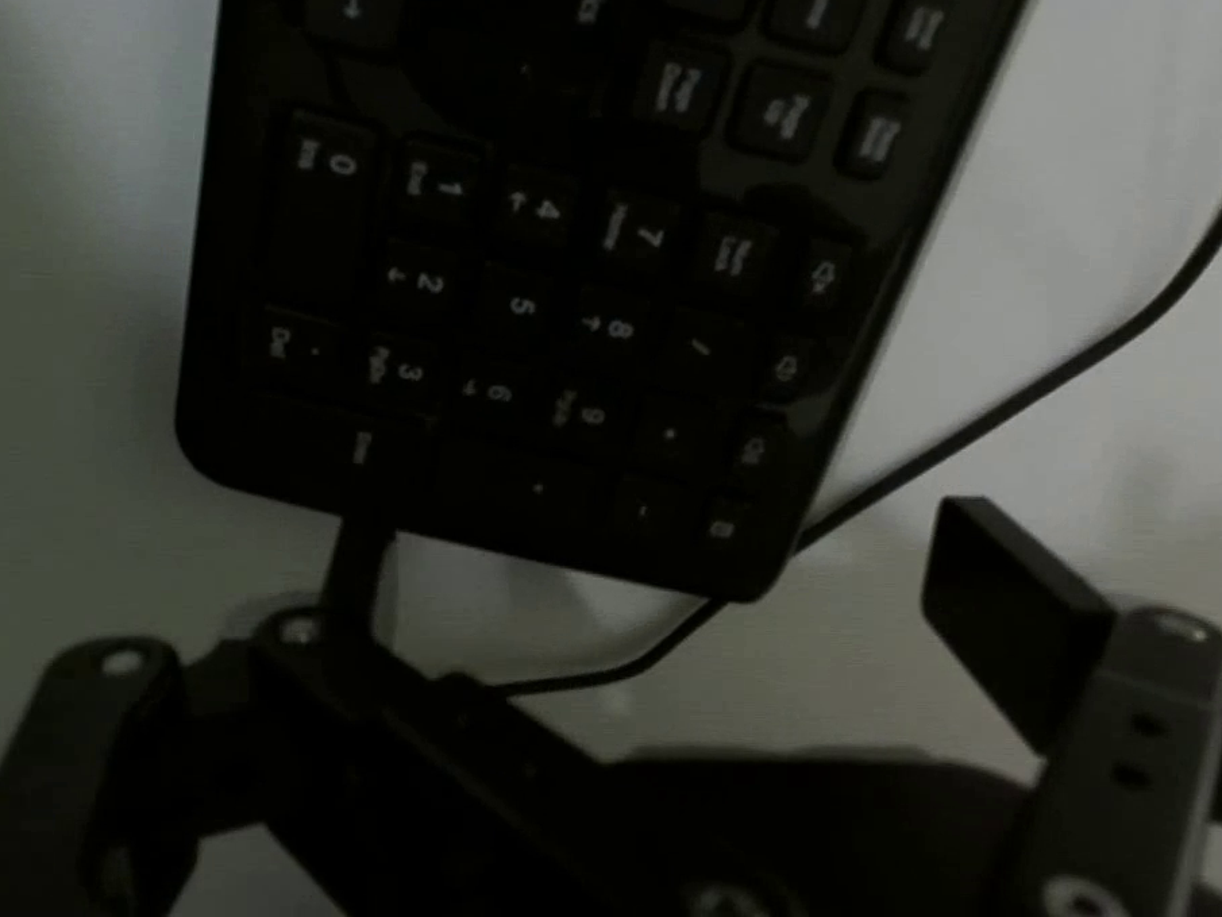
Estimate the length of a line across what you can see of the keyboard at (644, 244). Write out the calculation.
True size ≈ 13.7 cm
Edge pixels: (202, 196), (909, 274)
Apparent size = √((909 − 202)² + (274 − 196)²) = 711 px
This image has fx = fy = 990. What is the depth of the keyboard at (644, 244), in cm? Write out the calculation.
Distance from the camera = focal length × true size ÷ apparent size = 990 × 13.7 ÷ 711 = 19.1 cm
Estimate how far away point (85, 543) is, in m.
0.24
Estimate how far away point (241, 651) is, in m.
0.12
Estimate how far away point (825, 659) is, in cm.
26.3
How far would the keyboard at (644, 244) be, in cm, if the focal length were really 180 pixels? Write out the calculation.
Distance from the camera = focal length × true size ÷ apparent size = 180 × 13.7 ÷ 711 = 3.5 cm
